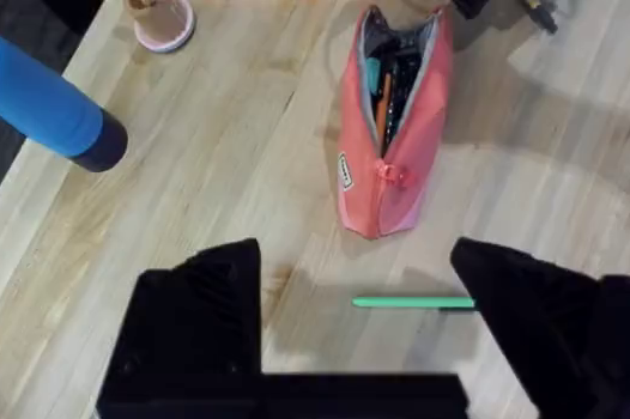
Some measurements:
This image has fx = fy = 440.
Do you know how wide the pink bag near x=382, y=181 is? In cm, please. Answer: ~9.5 centimeters
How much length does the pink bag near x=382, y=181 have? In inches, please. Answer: ~8.7 inches
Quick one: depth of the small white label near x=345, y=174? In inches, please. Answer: ~17.0 inches
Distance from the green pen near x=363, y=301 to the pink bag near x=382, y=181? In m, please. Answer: ~0.134 meters
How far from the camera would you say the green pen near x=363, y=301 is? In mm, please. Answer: ~445 millimeters
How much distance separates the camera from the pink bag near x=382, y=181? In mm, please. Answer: ~379 millimeters
